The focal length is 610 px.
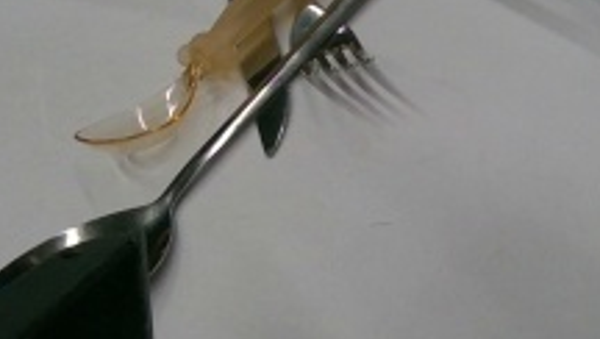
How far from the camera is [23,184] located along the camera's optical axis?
211mm

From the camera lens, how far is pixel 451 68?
0.658 feet

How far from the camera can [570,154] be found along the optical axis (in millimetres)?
164

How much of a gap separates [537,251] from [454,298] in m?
0.03

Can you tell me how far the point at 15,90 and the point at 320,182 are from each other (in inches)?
5.55

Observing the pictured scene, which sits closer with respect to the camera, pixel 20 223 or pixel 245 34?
pixel 20 223

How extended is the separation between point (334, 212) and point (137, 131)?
0.268 feet

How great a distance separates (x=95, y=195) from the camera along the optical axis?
0.20 metres

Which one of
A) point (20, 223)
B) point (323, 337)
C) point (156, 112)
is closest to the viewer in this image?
point (323, 337)

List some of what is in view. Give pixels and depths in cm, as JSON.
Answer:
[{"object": "translucent plastic spoon", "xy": [218, 40], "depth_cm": 21.9}, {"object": "fork", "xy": [337, 45], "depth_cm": 22.0}, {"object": "metal spoon", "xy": [209, 156], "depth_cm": 19.6}]

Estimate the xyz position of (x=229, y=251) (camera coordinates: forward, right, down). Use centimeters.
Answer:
(17.0, -1.9, 2.3)

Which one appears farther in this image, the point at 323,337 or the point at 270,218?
the point at 270,218

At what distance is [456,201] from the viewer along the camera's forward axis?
0.16 meters

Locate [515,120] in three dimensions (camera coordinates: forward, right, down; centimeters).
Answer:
(17.7, 6.5, -1.5)

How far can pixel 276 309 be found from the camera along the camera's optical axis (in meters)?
0.15

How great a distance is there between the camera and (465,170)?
169 mm

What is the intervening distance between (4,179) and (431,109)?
14.4 cm

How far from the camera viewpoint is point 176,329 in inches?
6.15
